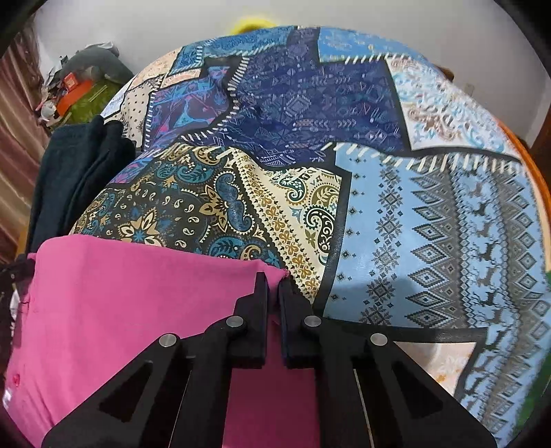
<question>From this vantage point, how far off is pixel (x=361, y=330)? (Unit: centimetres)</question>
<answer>That's 9.5 centimetres.</answer>
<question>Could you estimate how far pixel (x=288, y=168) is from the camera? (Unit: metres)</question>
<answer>Pixel (x=288, y=168) sits about 0.146 metres away.</answer>
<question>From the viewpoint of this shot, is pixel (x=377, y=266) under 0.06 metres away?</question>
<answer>No</answer>
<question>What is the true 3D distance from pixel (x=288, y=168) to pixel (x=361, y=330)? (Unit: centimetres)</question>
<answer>approx 11.5 centimetres</answer>
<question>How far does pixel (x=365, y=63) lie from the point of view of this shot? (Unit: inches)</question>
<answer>Roughly 6.8 inches from the viewpoint.</answer>
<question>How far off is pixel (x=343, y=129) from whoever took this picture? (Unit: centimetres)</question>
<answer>Roughly 17.4 centimetres from the viewpoint.</answer>
